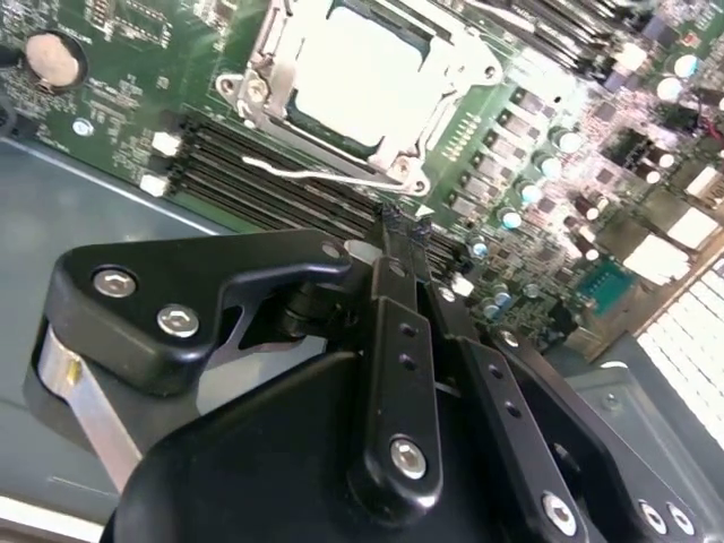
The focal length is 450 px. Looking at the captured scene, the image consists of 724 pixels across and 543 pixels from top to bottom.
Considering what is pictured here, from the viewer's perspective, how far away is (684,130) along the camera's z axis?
0.587ft

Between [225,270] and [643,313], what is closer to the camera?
[225,270]

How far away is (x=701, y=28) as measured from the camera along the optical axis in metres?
0.174

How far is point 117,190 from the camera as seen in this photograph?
0.673 feet

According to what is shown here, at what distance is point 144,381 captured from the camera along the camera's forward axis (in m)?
0.068

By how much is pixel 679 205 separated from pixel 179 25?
0.220m

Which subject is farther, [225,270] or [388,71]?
[388,71]

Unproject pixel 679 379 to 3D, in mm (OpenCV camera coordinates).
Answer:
(127, 44, 177)

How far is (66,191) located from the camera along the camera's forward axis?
0.193m

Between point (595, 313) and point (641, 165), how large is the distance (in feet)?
0.252

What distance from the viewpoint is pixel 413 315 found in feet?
0.327

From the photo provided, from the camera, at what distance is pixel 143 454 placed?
0.202 ft

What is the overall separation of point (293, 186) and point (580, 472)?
0.160 m

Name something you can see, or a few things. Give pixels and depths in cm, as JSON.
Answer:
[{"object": "cpu cover", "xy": [436, 112], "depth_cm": 18.7}, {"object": "thin silvery locking lever", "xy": [322, 177], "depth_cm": 20.5}]

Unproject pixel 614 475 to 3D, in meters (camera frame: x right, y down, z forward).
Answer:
(0.048, 0.039, 0.083)

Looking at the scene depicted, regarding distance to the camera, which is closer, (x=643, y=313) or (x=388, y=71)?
(x=388, y=71)

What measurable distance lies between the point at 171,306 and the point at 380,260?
6.0 centimetres

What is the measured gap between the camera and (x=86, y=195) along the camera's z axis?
0.196 m
